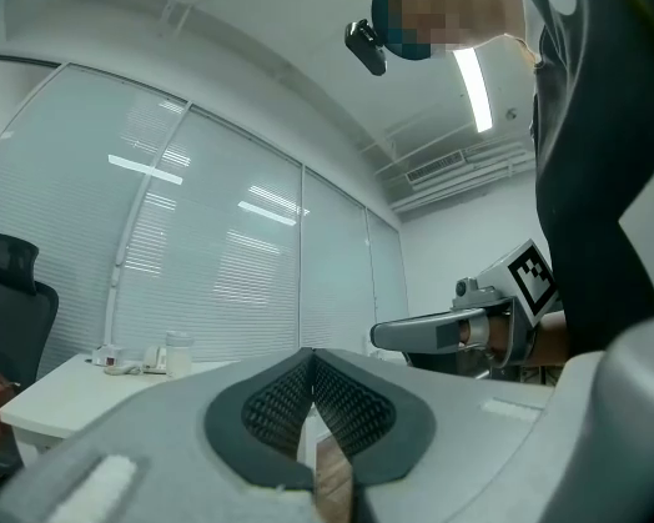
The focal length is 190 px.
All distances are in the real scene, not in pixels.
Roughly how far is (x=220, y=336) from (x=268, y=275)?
48.6 cm

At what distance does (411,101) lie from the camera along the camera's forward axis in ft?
6.098

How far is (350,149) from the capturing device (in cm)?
245.8

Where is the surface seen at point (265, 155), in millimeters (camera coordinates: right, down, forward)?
(-493, -876, 1366)

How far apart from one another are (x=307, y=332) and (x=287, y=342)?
182 mm

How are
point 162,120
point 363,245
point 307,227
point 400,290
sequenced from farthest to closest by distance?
point 400,290 → point 363,245 → point 307,227 → point 162,120

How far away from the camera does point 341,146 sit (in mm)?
2287

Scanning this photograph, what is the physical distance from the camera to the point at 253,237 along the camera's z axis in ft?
3.819

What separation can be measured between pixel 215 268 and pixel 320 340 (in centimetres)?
92.3

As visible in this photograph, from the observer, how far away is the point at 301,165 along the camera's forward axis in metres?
1.646

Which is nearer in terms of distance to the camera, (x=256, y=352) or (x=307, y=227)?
(x=256, y=352)

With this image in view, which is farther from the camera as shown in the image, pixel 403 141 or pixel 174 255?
pixel 403 141

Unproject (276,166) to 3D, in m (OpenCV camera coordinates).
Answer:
(-0.410, -0.795, 1.429)

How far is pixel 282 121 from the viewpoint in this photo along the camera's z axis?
1.568 metres

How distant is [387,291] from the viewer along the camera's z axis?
7.793 ft

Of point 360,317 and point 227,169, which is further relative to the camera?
point 360,317

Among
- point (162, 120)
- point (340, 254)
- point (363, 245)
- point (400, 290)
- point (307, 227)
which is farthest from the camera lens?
point (400, 290)

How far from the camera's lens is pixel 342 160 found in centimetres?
221.8

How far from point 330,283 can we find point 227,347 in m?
0.949

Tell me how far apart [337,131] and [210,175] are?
204.4 centimetres

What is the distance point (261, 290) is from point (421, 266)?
8.408 feet

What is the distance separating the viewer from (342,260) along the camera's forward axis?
180.4 centimetres

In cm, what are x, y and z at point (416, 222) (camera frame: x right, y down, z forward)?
(153.4, -65.6, 307.5)
